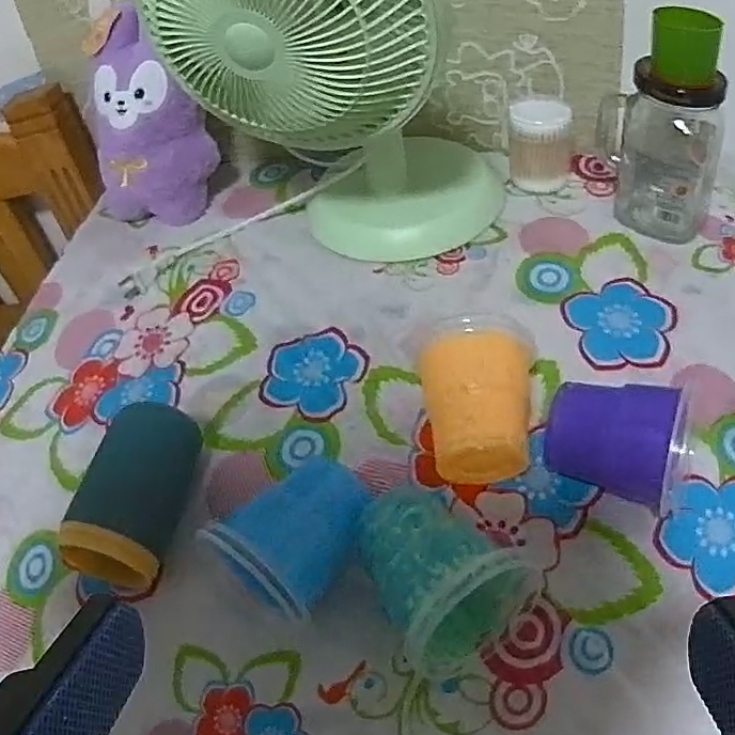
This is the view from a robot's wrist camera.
Planning a pinch grasp: is the orange cup located at x=475, y=360 narrower than the 3 centimetres finger gap?
=> No.
How long is it, the orange cup located at x=475, y=360? Give it in centimetres. Write numbers in words.
=> Ten centimetres.
From where the camera stands, is the blue cup located at x=286, y=543 or the orange cup located at x=475, y=360 closer?
=> The blue cup.
